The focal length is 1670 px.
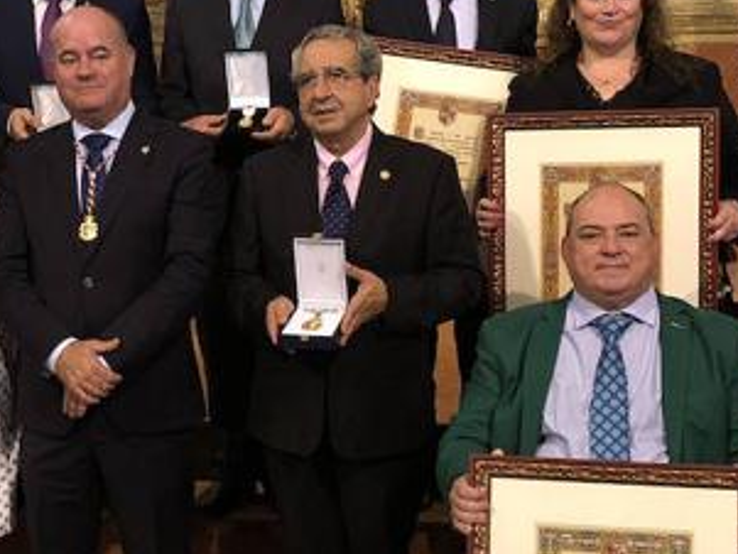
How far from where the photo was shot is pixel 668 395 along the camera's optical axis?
349 cm

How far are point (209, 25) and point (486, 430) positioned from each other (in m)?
1.68

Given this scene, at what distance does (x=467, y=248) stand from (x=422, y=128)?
1.62ft

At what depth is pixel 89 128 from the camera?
4.00 metres

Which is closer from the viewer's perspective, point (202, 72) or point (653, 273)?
point (653, 273)

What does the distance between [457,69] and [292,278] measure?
79cm

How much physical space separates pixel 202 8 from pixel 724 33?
3810mm

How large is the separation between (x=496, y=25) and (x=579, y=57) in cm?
53

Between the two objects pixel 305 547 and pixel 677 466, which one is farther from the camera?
pixel 305 547

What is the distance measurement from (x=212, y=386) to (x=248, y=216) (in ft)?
3.23

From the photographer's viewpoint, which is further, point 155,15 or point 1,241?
point 155,15

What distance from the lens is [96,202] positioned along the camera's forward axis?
396cm

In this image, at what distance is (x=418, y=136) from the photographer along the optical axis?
435 cm

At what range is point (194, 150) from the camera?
4.03 meters

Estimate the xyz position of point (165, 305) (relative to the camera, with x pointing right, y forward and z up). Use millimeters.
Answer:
(-474, 3886, -66)

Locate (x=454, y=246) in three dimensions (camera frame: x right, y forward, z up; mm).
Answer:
(202, 3961, 72)

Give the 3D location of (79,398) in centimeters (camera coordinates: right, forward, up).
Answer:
(-67, 384, -28)

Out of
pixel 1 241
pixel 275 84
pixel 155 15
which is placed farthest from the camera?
pixel 155 15

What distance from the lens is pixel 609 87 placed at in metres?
4.16

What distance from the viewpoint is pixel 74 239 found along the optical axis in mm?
3939

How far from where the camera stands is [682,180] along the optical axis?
3.95 meters

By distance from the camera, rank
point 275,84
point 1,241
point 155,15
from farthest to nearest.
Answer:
point 155,15 → point 275,84 → point 1,241

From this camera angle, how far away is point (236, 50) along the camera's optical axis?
4.56 meters
